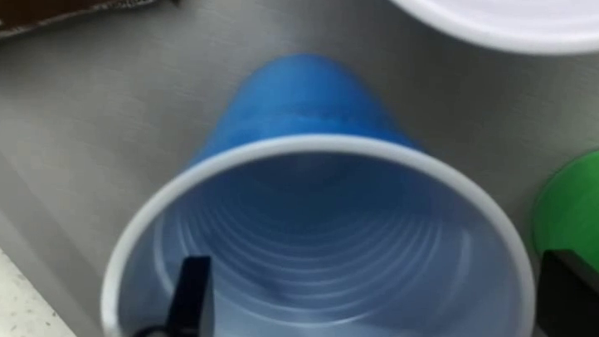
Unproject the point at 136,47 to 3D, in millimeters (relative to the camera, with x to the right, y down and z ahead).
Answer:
(-61, -45, 224)

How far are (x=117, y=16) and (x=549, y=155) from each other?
0.172 meters

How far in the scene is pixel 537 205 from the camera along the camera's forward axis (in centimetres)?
25.0

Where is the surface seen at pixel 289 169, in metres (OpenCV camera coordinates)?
(-0.004, 0.001, 0.225)

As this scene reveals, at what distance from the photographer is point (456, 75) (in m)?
0.230

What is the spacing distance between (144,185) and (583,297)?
17.1 cm

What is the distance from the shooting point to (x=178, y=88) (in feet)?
0.760

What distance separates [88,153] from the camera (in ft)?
0.800

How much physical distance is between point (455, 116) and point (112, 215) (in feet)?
0.482

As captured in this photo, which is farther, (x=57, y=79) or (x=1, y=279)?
(x=1, y=279)

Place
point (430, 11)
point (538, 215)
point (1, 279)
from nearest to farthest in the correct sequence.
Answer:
point (430, 11)
point (538, 215)
point (1, 279)

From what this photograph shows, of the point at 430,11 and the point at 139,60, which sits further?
the point at 139,60

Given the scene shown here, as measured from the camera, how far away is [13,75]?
22.9 cm

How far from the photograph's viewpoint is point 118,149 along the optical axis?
243mm

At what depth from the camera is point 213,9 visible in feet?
0.717

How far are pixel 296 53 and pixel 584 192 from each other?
0.115 metres

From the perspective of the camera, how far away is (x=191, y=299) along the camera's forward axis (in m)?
0.125

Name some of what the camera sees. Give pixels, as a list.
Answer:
- blue cup (318, 249)
